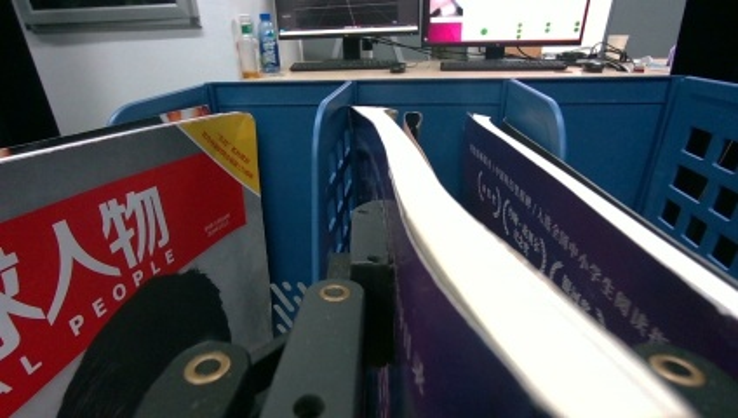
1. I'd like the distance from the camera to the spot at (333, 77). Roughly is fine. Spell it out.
One thousand three hundred thirty-nine millimetres.
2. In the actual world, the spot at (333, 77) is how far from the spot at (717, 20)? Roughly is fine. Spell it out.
One thousand thirty millimetres.
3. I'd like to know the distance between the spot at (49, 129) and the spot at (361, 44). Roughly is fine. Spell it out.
One thousand one hundred ninety-two millimetres.
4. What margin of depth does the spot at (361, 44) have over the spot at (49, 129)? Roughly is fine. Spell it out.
Four hundred ninety-two millimetres.
